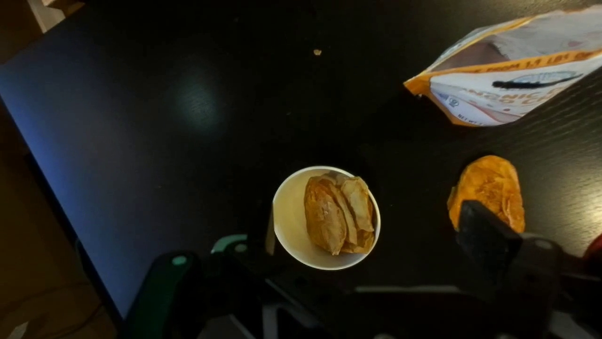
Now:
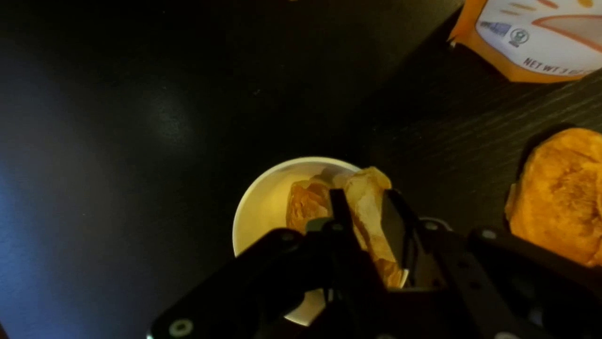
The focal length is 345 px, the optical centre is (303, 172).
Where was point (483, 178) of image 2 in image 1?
[434, 181]
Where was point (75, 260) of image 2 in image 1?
[148, 217]
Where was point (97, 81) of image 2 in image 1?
[175, 93]
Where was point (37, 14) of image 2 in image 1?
[135, 42]
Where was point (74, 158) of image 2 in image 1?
[153, 145]
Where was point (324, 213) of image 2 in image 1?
[329, 199]
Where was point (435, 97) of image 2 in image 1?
[407, 127]
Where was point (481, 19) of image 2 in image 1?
[432, 87]
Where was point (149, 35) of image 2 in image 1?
[216, 66]
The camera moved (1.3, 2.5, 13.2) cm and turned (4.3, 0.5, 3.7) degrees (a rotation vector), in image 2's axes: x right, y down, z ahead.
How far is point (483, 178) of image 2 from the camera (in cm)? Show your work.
Same point in image 1: (434, 181)
Lens distortion: small
With the camera's turn undone = (434, 181) rotated by (-4.3, -0.5, -3.7) degrees = (432, 199)
Parallax in x = 432 − 483 = -51 px
Pixels from centre = 432 − 303 = 129 px
Depth = (focal length × move right − pixels from centre × move ahead) ÷ parallax = (345 × 1.3 − 129 × 13.2) ÷ (-51) = (448.5 − 1702.8) ÷ (-51) = -1254.3 ÷ (-51) = 24.6 cm
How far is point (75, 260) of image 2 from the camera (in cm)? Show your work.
Same point in image 1: (148, 217)
Lens distortion: small
With the camera's turn undone = (148, 217) rotated by (-4.3, -0.5, -3.7) degrees = (146, 254)
Parallax in x = 146 − 75 = 71 px
Pixels from centre = 146 − 303 = -157 px
Depth = (focal length × move right − pixels from centre × move ahead) ÷ parallax = (345 × 1.3 − (-157) × 13.2) ÷ 71 = (448.5 − (-2072.4)) ÷ 71 = 2520.9 ÷ 71 = 35.5 cm
